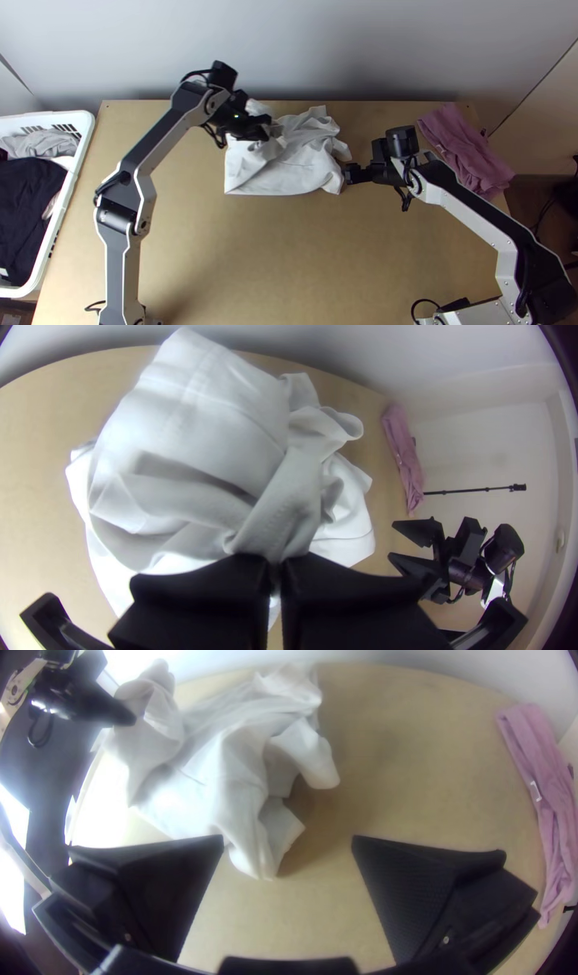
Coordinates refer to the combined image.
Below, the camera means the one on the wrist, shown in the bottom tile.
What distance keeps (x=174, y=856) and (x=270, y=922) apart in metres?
0.155

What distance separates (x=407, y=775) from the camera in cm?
19.4

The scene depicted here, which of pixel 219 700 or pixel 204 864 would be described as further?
pixel 219 700

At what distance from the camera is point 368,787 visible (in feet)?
0.663

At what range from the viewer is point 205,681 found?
40.9 cm

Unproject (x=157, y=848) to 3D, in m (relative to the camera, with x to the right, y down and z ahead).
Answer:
(-0.048, 0.022, 0.062)

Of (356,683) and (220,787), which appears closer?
(220,787)

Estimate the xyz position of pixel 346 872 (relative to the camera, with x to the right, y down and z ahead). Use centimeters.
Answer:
(5.3, 7.9, 17.5)

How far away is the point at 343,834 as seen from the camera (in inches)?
7.51

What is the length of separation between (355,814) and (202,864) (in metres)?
0.152

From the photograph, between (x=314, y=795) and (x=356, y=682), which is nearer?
(x=314, y=795)

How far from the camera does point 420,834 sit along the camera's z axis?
0.166 metres

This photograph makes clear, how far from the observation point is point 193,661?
1.651ft

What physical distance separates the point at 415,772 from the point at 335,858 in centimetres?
12.4

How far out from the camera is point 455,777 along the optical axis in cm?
17.3

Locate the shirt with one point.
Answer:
(246,787)

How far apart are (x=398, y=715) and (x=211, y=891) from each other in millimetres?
310

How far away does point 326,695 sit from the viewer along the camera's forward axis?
10.75 inches
